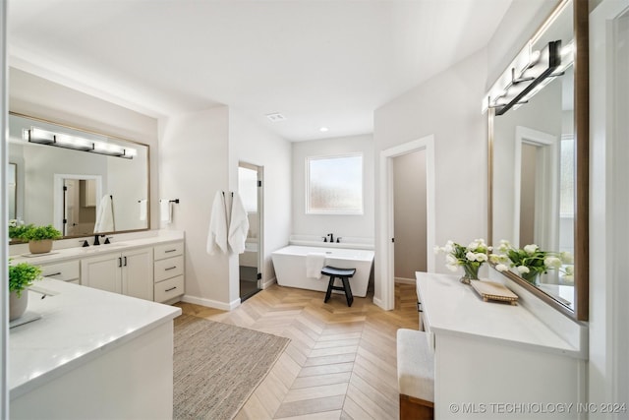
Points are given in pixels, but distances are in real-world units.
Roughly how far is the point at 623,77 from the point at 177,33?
2.40 m

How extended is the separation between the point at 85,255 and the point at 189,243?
1.07 m

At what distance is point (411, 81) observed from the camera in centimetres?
239

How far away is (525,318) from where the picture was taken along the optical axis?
3.71 ft

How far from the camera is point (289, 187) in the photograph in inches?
179

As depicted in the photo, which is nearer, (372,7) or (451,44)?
(372,7)

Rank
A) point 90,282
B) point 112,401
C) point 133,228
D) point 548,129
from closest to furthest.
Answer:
point 112,401
point 548,129
point 90,282
point 133,228

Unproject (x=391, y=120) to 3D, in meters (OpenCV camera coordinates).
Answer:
(0.95, -1.11, 2.85)

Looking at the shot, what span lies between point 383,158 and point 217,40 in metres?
2.11

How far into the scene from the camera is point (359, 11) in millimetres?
1518

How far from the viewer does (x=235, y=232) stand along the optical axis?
2969 millimetres

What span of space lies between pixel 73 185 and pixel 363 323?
11.5ft

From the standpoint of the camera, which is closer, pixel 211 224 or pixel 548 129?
pixel 548 129

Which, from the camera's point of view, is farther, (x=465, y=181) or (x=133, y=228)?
(x=133, y=228)

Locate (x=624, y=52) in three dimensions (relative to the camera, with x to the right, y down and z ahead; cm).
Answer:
(103, -52, 77)

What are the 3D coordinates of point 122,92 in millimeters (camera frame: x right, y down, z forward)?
(-2185, -1330, 2617)

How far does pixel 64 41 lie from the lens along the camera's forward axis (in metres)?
1.79

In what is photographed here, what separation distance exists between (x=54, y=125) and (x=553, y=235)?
4041 mm

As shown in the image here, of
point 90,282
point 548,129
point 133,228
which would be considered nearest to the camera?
point 548,129

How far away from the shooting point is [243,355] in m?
2.08

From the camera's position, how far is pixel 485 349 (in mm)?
995

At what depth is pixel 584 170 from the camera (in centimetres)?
89

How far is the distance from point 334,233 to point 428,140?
2441 mm
